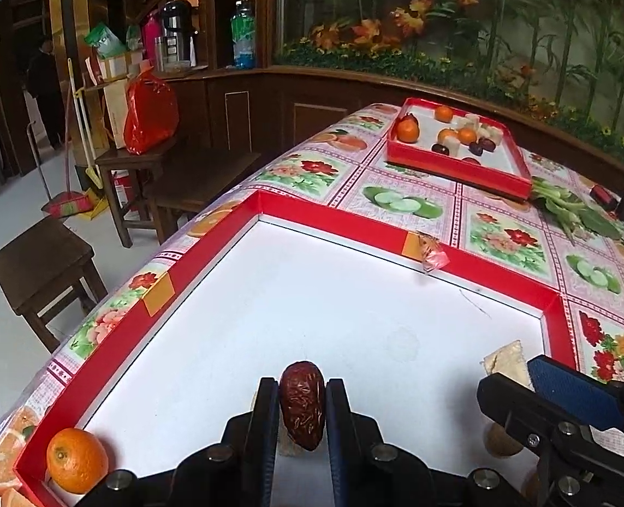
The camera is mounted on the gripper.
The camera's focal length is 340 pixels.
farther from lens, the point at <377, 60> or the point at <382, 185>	The point at <377, 60>.
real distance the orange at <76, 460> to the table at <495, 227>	345 mm.
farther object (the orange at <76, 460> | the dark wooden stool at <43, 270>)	The dark wooden stool.
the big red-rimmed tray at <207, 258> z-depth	196 mm.
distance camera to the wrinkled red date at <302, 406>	106 mm.
